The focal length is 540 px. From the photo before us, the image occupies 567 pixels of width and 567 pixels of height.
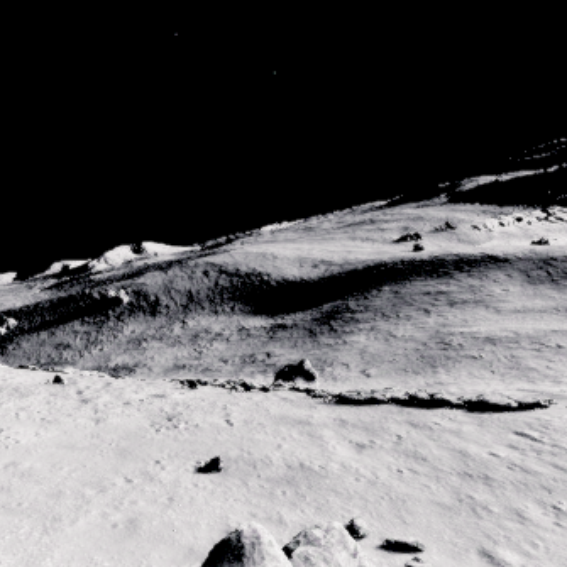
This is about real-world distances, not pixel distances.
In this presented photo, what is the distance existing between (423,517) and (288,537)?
3248mm

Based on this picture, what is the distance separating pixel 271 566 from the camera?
5252 millimetres

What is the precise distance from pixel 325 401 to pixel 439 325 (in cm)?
3526

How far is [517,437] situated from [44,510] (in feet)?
45.2

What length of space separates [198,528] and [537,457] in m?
10.0

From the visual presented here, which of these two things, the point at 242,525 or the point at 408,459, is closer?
the point at 242,525

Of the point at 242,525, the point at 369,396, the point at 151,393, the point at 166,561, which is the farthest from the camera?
the point at 151,393

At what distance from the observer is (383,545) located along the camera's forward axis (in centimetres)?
1160

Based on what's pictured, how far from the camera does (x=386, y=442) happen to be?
17.8 metres

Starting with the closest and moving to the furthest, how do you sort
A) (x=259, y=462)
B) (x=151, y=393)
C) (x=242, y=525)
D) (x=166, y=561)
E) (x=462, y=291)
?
1. (x=242, y=525)
2. (x=166, y=561)
3. (x=259, y=462)
4. (x=151, y=393)
5. (x=462, y=291)

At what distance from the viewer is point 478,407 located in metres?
22.4

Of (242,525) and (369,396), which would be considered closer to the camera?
(242,525)

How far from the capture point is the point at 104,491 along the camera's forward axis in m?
13.5

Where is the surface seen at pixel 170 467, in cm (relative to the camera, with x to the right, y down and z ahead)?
(-303, 479, 1535)

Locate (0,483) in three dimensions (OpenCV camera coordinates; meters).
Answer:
(-6.62, 4.56, 13.49)

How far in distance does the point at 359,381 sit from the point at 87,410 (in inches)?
949

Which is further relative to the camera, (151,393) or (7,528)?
(151,393)

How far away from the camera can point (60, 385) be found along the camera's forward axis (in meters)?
28.1

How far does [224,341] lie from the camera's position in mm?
81109

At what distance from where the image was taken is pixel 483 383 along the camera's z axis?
36.1 metres

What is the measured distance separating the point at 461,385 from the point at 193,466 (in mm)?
25276

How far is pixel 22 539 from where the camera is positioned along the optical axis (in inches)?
419

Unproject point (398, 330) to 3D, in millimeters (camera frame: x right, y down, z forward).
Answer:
(12031, 4606, 58212)
